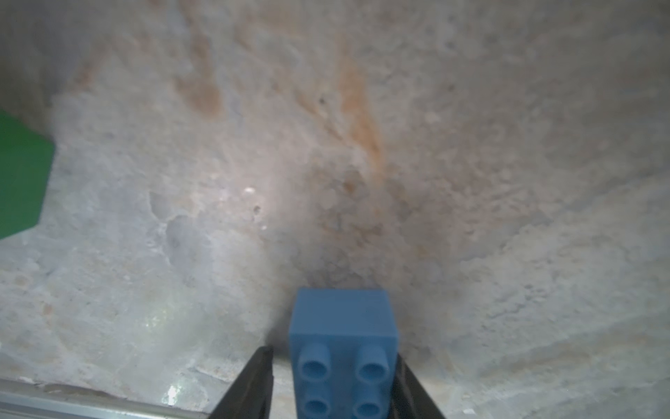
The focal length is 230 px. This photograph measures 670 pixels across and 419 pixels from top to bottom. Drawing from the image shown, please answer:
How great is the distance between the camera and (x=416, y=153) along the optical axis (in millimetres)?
65

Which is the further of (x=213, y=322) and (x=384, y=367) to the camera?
(x=213, y=322)

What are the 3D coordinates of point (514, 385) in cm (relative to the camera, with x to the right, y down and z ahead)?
(8.1, 6.5, 10.0)

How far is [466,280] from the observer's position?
0.081m

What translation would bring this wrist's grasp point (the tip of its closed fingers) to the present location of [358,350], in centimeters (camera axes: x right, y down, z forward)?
(0.9, -1.5, -2.6)

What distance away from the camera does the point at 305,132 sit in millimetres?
64

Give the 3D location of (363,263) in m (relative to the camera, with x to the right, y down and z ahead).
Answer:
(0.013, 0.014, 0.080)

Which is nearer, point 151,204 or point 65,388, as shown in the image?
point 151,204

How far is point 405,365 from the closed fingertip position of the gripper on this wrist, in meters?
0.030

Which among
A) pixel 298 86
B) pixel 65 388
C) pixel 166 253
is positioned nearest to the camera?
pixel 298 86

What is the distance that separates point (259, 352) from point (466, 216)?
8.5 cm

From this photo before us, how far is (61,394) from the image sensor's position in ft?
0.391

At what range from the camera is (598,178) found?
6.5cm

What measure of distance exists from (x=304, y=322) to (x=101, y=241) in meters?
0.075

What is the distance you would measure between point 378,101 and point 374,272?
5.0cm

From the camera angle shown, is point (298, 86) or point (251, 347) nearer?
point (298, 86)

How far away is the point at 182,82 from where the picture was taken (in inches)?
2.40

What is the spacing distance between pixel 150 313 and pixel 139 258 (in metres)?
0.024

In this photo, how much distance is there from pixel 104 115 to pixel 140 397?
0.125 m

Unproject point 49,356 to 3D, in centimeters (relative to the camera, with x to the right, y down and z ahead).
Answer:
(-12.7, 5.8, 10.8)

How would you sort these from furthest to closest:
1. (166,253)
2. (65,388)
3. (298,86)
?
(65,388) > (166,253) > (298,86)

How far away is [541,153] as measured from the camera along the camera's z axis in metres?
0.064

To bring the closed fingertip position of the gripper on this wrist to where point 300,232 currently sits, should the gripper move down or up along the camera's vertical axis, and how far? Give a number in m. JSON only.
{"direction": "up", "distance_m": 0.047}

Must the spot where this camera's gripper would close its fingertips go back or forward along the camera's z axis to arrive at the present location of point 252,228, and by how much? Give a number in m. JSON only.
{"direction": "back", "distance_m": 0.019}

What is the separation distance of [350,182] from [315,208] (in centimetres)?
1.3

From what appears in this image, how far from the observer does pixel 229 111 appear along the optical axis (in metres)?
0.063

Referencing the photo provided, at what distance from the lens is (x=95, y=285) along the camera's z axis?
89 mm
